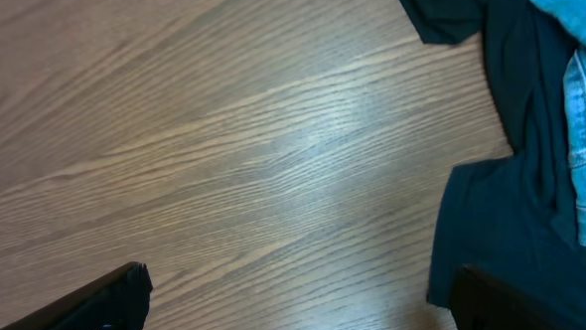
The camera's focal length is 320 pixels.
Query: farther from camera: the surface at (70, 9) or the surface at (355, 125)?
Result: The surface at (70, 9).
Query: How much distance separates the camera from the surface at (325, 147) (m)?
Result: 0.347 meters.
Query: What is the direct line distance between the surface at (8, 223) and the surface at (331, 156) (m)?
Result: 0.431 meters.
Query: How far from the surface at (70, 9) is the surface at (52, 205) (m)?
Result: 0.248 meters.
